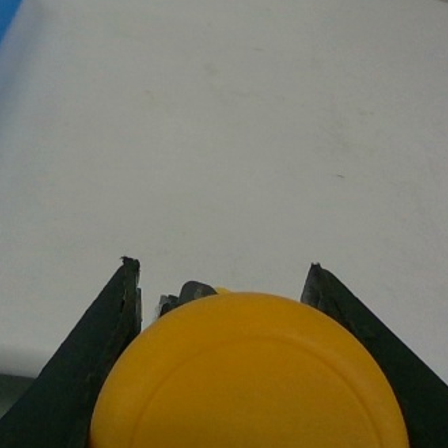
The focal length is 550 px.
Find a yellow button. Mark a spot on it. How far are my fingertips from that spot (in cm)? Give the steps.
Where the fingertips would meet: at (221, 284), depth ≈ 10.1 cm
Yellow button: at (242, 382), depth ≈ 6.2 cm
Ahead = object depth − fingertip depth = 6.2 − 10.1 = -3.9 cm
Right of the fingertips ≈ -0.1 cm
Down from the fingertips ≈ 0.3 cm
Total distance = √(ahead² + right² + down²) = √((-3.9)² + (-0.1)² + 0.3²) = 3.9 cm
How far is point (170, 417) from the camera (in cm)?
6.1
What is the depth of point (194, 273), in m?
0.29
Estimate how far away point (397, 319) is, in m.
0.31
